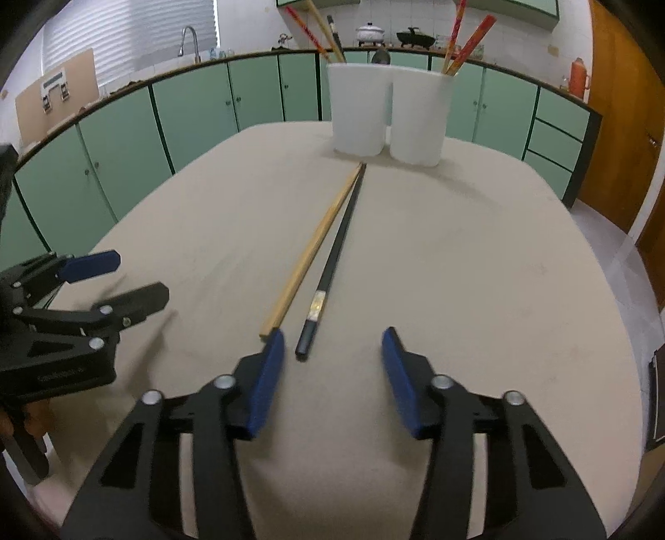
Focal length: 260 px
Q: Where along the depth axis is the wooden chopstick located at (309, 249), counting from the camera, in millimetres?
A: 186 millimetres.
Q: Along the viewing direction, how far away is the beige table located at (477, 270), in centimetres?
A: 16.9 centimetres.
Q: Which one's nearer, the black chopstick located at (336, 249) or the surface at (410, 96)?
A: The black chopstick located at (336, 249).
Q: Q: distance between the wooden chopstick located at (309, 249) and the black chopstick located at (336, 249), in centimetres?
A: 2.0 centimetres.
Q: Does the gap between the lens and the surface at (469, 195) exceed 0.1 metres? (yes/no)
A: Yes.
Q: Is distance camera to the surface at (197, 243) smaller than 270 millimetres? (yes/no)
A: Yes.
